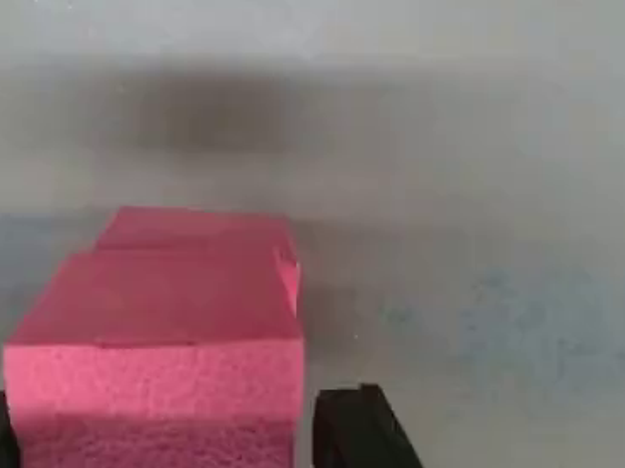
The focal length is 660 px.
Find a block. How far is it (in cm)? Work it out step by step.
Position in the image: (152, 368)
Edge pixels: (7, 401), (300, 401)
Size in pixels = 300 - 7 = 293 px
True size ≈ 5.3 cm
Depth = focal length · true size / size in pixels = 660 · 5.3 / 293 = 11.9 cm
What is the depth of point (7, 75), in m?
0.235
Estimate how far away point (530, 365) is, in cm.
25.9
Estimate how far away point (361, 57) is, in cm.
23.4
